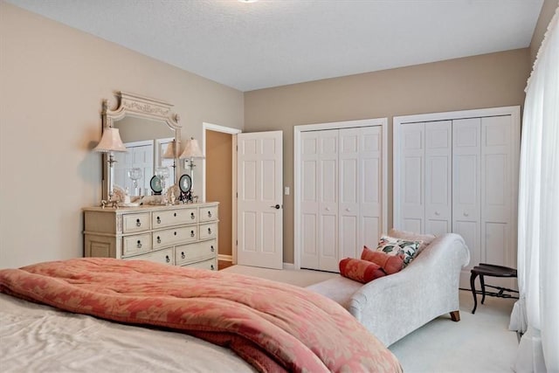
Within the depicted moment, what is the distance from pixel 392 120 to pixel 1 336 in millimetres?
4437

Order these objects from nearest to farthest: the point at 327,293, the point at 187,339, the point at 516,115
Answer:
the point at 187,339 < the point at 327,293 < the point at 516,115

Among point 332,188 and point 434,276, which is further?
point 332,188

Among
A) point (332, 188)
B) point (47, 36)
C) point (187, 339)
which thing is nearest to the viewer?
point (187, 339)

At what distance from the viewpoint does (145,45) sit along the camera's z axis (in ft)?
12.7

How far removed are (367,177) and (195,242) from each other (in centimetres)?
235

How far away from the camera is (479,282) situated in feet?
14.0

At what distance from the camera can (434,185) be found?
448 cm

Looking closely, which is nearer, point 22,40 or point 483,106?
point 22,40

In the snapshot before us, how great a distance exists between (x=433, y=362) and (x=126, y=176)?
3.26 m

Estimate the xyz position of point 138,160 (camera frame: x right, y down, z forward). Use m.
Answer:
(-1.53, -0.28, 4.00)

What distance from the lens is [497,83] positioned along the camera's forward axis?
414 centimetres

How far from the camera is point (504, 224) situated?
4.11 meters

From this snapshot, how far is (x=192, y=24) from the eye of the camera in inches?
132

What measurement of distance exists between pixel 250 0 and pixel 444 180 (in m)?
3.03

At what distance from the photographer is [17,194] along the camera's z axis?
3.02 m

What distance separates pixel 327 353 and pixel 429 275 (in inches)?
82.0

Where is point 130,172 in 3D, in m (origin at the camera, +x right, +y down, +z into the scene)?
(-1.58, -0.15, 3.91)

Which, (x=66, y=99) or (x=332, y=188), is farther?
(x=332, y=188)

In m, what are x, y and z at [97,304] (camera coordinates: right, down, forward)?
(-0.63, 0.41, 1.28)

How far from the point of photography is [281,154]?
5383 mm

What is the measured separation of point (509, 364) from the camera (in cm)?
254

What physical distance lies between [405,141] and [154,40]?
313 centimetres
